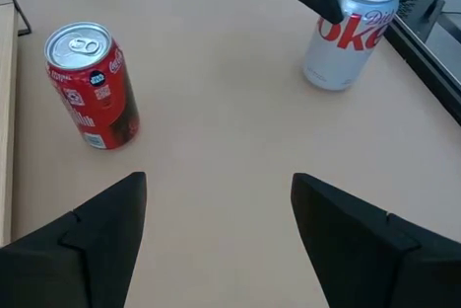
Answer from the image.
**How far off is the silver can @ (349,28) from the hand's fingertips?**
Around 27cm.

